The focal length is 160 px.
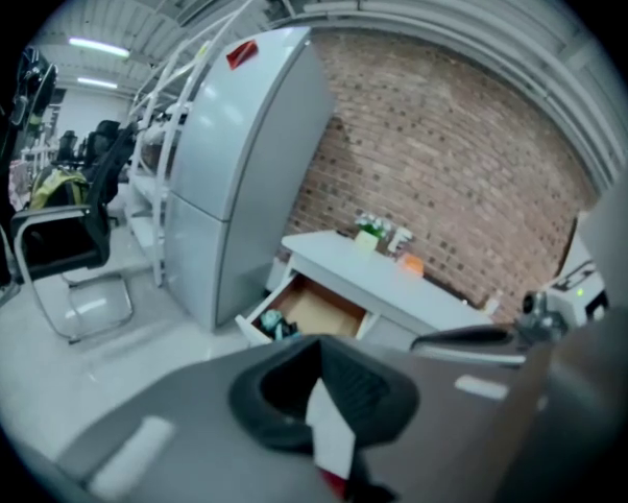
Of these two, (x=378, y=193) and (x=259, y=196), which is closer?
(x=259, y=196)

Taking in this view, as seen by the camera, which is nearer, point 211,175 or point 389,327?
point 389,327

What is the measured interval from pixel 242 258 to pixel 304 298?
1.324 ft

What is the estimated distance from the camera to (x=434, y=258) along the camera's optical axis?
80.8 cm

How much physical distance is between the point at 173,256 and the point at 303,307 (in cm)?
79.3

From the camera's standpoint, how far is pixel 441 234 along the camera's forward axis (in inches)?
30.38

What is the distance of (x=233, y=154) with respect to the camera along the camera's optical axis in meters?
0.466

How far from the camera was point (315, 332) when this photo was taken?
0.496 meters

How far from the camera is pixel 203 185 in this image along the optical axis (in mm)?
535

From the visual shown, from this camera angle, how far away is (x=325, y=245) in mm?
561

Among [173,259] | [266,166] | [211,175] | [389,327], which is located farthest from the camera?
[173,259]

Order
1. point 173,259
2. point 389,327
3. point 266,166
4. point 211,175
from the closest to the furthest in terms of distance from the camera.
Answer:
1. point 389,327
2. point 211,175
3. point 266,166
4. point 173,259

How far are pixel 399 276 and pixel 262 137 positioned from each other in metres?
0.760

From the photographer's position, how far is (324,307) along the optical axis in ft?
1.884

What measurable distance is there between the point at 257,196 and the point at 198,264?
1.358ft

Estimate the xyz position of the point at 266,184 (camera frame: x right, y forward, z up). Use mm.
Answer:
(-214, 669, 305)

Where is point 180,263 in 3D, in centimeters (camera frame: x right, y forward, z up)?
(-71.4, 70.1, -5.9)

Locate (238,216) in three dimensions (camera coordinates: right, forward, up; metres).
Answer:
(-0.310, 0.607, 0.145)

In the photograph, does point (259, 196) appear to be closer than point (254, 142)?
No

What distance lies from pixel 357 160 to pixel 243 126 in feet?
2.196

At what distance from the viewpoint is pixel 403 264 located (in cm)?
79.2

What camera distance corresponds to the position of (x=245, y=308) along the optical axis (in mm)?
1038

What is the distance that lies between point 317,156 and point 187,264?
3.241ft
